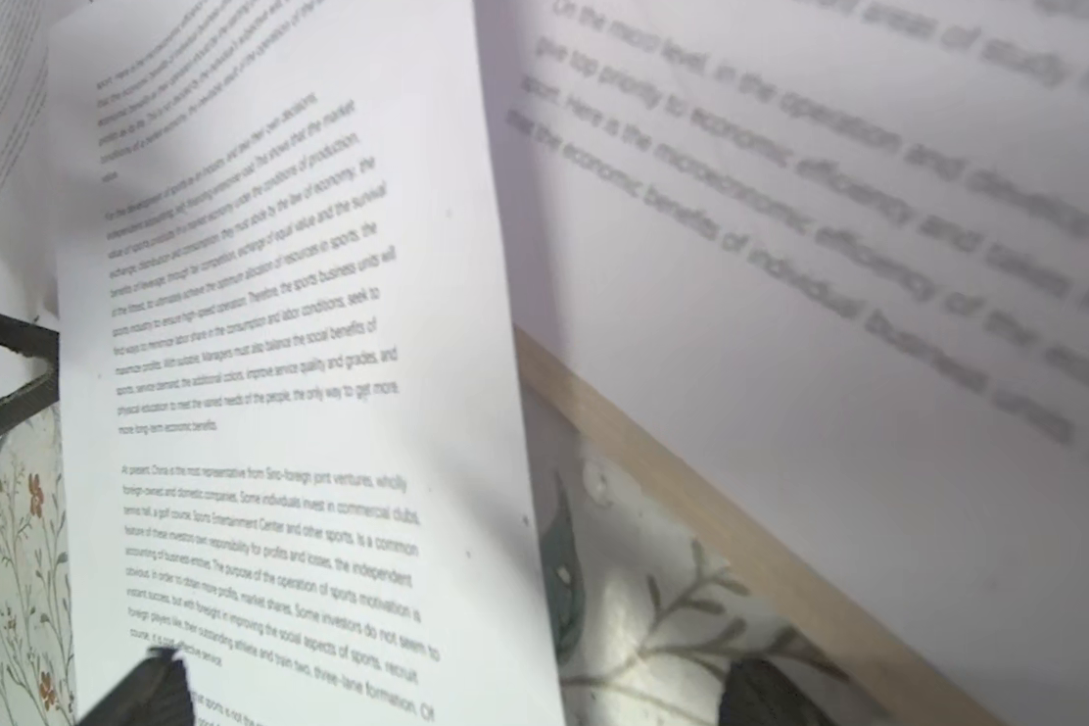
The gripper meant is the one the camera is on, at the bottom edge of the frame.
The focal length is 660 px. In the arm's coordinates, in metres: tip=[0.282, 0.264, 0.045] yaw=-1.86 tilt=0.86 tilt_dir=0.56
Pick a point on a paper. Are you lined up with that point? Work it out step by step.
Paper: at (944, 42)
Going straight down, the gripper lands at: (561, 633)
Error right in the image ~ 0.058 m
Error up in the image ~ 0.081 m
Image right, in the arm's axes = (cos(yaw), sin(yaw)) = (cos(-1.86), sin(-1.86)) = (-0.285, -0.958)
Image up, in the arm's axes = (-sin(yaw), cos(yaw)) = (0.958, -0.285)
Move = error right * image right + error up * image up = 0.058 * (-0.285, -0.958) + 0.081 * (0.958, -0.285) = (0.061, -0.079) m
Goal = tip + move = (0.282, 0.264) + (0.061, -0.079) = (0.343, 0.185) m
Distance to move = sqrt(0.061**2 + (-0.079)**2) = 0.100 m
Lined up (within 0.02 m)? 0.100 >= 0.02, so no
